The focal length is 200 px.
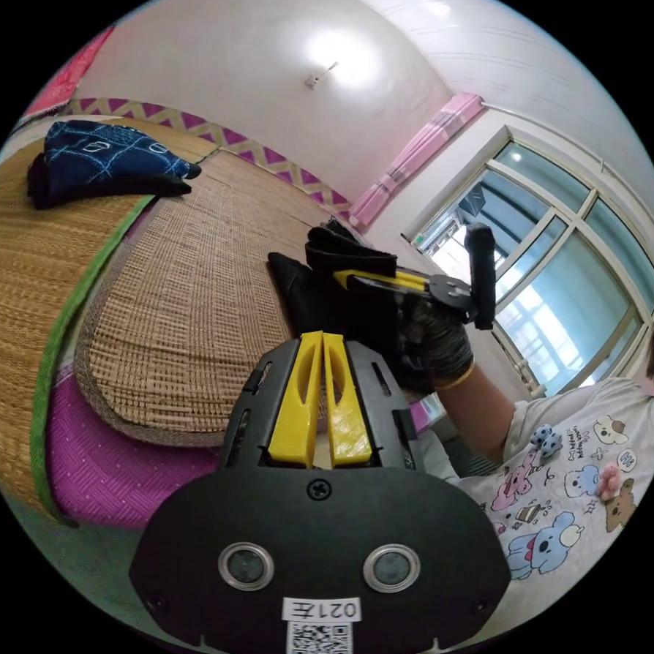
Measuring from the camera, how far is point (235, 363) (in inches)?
8.59

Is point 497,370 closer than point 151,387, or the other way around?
point 151,387

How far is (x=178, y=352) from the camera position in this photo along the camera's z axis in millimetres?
177

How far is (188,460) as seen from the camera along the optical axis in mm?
130

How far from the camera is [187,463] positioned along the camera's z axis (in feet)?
0.417

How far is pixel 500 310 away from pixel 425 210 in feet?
3.587

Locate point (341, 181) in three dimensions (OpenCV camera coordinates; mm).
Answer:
(155, -1518, 1837)

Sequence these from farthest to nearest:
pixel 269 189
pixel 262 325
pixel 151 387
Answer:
pixel 269 189 > pixel 262 325 > pixel 151 387

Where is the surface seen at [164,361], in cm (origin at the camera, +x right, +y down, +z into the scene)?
(-15.7, 3.2, 16.2)

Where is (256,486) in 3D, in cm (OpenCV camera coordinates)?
(-2.0, 4.4, 4.5)

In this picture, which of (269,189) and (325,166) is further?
(325,166)

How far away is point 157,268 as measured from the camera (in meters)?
0.216

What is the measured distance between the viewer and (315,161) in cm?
161.1

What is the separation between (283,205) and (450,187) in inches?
64.92

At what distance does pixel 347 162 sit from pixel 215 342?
223.7 cm

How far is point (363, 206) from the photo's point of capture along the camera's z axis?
1.900 metres

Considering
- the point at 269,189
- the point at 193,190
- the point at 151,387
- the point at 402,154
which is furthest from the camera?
the point at 402,154

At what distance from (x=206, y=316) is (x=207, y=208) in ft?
1.150

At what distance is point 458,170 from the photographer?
1340mm

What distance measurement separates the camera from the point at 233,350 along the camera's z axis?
0.748ft

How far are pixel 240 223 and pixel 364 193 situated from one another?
1.925 m

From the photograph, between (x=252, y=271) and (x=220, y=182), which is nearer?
(x=252, y=271)

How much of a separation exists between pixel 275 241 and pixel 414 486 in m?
0.560
